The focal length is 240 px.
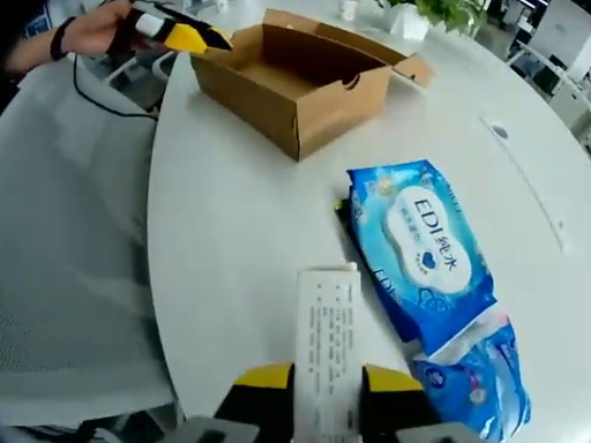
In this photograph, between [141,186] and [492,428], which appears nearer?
[492,428]

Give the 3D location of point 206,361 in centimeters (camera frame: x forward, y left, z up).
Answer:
(18.8, 8.8, -12.5)

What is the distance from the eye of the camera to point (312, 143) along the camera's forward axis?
0.889 feet

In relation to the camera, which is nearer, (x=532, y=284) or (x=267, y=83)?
(x=532, y=284)

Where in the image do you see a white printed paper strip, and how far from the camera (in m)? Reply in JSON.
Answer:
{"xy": [327, 324], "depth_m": 0.091}

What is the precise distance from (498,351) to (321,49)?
1.444 ft

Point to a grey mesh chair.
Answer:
[52,243]

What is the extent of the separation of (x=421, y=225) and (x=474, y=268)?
69mm

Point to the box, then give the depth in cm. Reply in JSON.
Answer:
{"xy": [294, 76], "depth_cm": 38.0}

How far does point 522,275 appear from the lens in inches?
7.90

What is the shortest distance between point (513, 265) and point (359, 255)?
206mm

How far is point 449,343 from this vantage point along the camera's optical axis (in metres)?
0.150

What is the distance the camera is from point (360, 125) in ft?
1.026

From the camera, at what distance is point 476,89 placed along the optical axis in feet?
1.298

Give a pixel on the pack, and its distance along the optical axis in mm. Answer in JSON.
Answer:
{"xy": [427, 249], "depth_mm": 188}

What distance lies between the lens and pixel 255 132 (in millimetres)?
315

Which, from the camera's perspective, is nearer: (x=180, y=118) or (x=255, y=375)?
(x=255, y=375)

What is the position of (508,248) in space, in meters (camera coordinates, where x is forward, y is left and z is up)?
(0.218, -0.265, -0.025)

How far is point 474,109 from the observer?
352mm

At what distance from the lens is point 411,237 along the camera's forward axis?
0.194 metres

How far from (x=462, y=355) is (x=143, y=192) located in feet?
1.355
